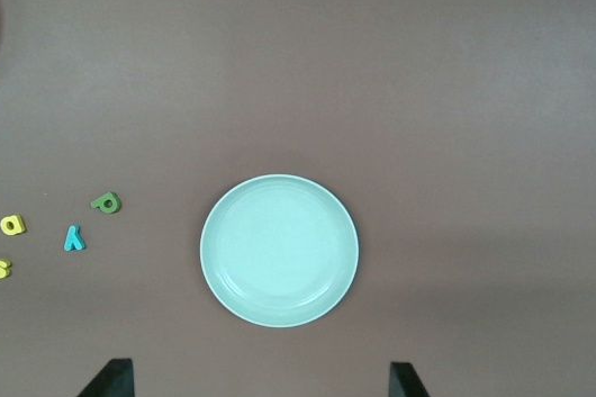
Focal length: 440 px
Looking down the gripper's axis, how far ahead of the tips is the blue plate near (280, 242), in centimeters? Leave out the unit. 40.2
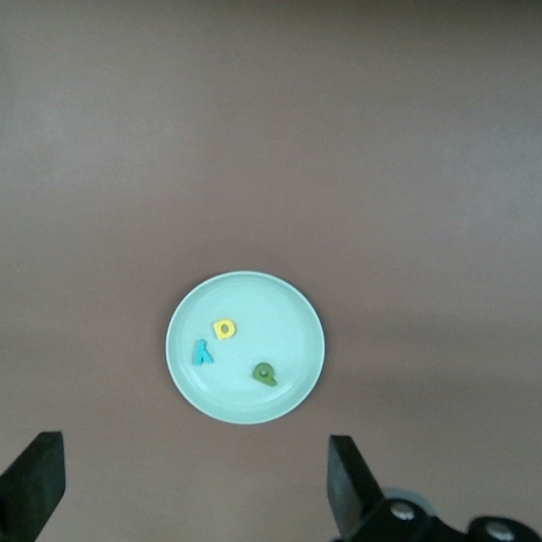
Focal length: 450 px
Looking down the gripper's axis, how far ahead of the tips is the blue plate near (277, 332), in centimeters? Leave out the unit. 41.1
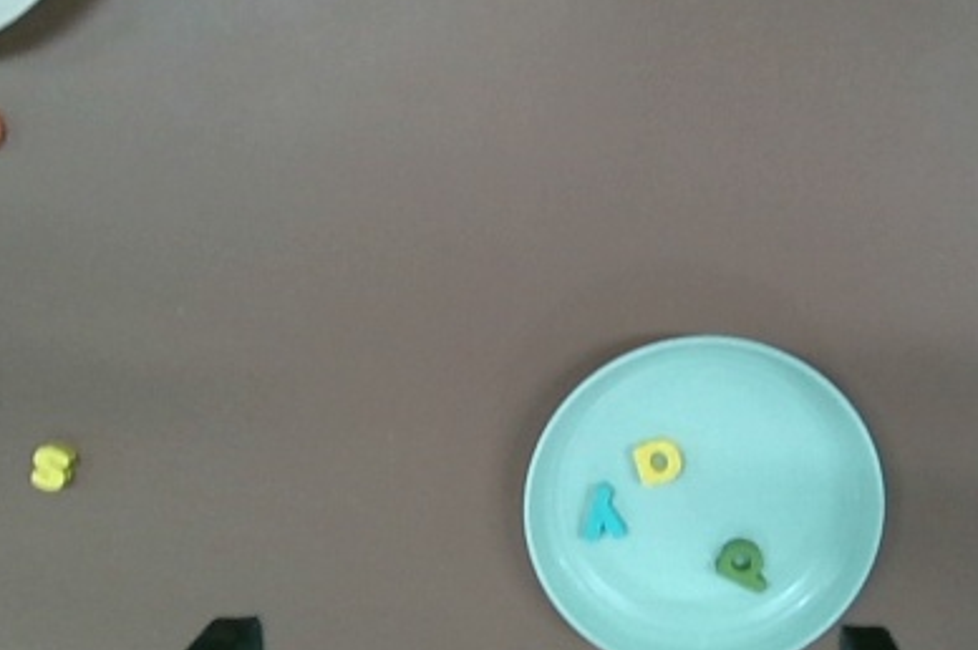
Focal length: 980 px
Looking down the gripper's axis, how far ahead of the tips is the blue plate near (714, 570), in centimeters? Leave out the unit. 38.8
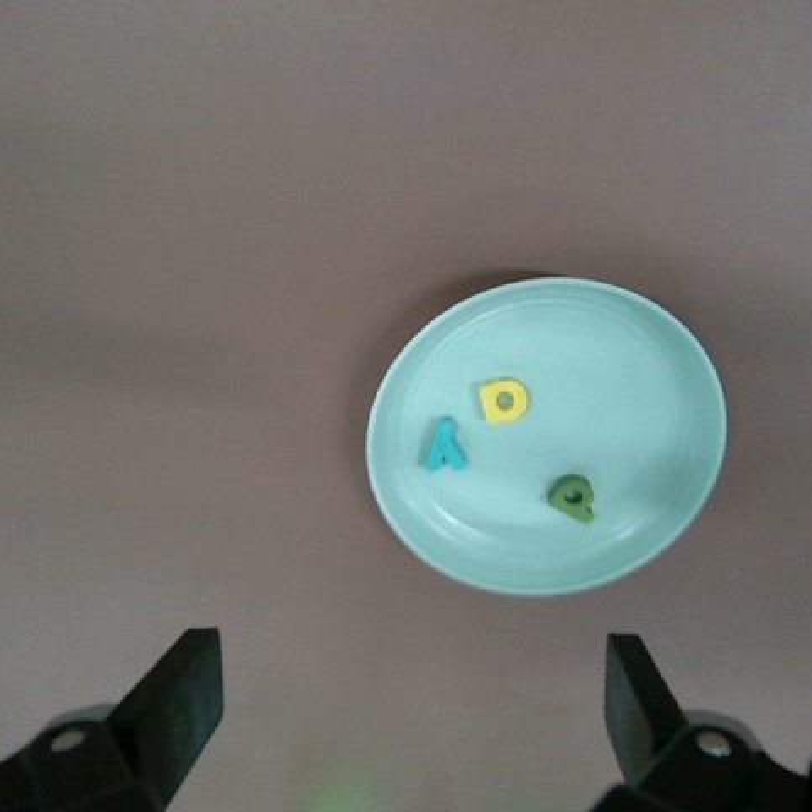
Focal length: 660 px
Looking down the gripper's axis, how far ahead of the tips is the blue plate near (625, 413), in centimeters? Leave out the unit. 21.6
